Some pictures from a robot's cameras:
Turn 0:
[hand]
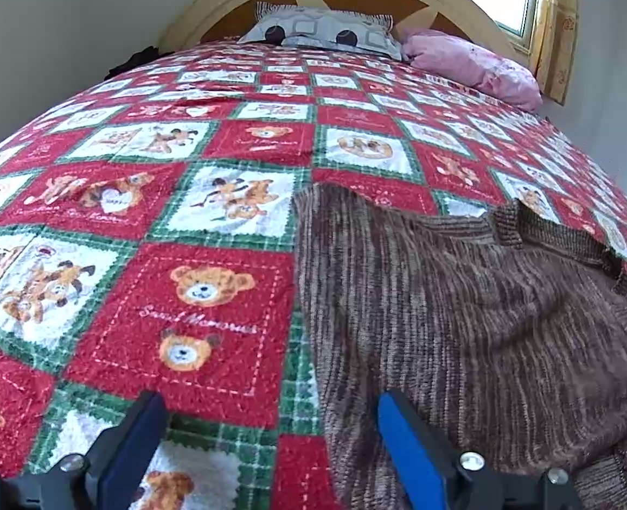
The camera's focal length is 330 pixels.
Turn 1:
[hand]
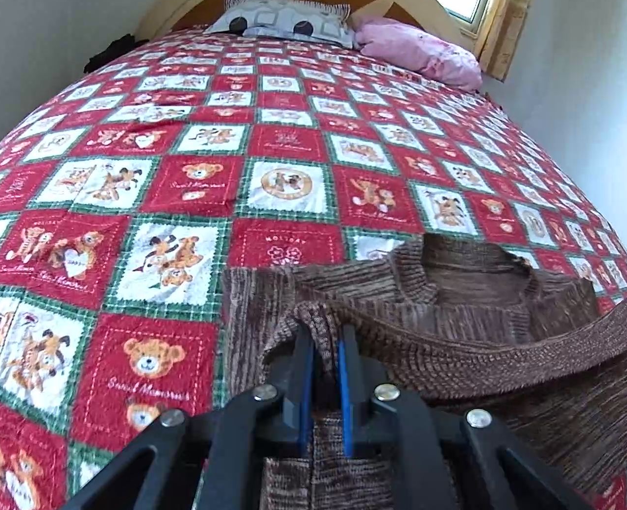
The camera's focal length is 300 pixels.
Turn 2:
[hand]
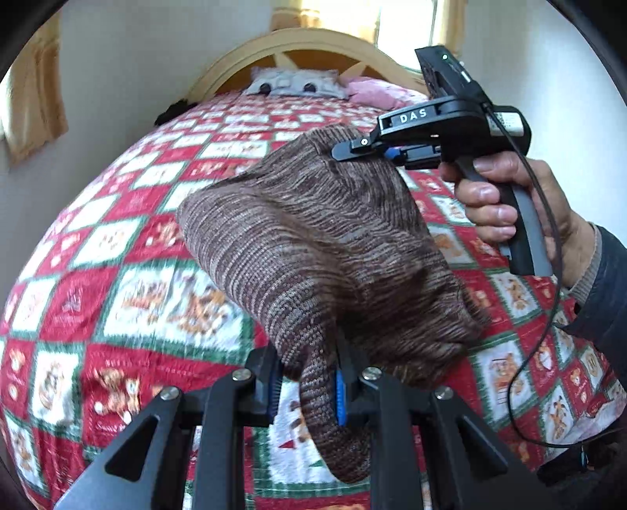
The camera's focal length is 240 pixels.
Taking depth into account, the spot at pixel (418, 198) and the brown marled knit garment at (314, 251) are 30.6 cm apart.
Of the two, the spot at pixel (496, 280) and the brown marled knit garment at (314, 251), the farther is the spot at pixel (496, 280).
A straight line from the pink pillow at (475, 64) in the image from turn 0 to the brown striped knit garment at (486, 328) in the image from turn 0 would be 129.1 cm long.
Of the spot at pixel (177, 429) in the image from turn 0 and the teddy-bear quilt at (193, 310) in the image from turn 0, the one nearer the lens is the spot at pixel (177, 429) in the image from turn 0.
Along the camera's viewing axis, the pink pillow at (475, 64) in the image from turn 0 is 101.0 cm out.
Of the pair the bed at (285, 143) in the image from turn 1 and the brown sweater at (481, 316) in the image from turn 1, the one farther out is the bed.
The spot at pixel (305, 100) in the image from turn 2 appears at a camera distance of 102.5 cm.
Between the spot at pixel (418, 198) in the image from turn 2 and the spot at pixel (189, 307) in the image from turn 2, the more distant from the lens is the spot at pixel (418, 198) in the image from turn 2.
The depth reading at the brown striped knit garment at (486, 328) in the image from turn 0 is 13.8 cm.
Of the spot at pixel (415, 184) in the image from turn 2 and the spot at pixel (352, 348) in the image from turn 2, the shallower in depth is the spot at pixel (352, 348) in the image from turn 2.
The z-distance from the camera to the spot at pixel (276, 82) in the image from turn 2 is 110.8 cm.
